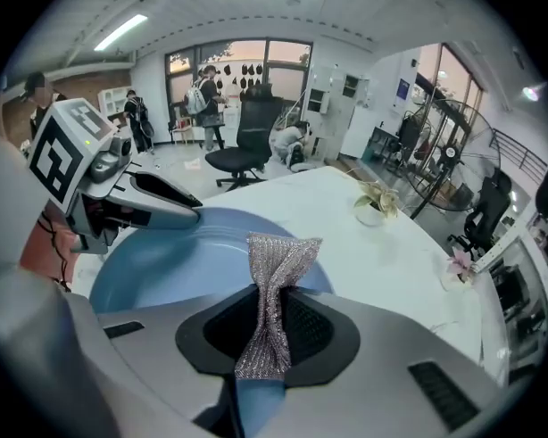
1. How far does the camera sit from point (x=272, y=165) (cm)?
The depth is 215.1 centimetres.
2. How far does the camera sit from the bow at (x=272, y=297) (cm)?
The depth is 9.5 centimetres.
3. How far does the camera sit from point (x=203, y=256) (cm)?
The depth is 15.3 centimetres.
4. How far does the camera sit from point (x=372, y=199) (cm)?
The depth is 20.2 centimetres.
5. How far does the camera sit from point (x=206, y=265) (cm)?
The depth is 14.7 centimetres.
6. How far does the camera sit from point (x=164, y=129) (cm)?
The depth is 243.5 centimetres.
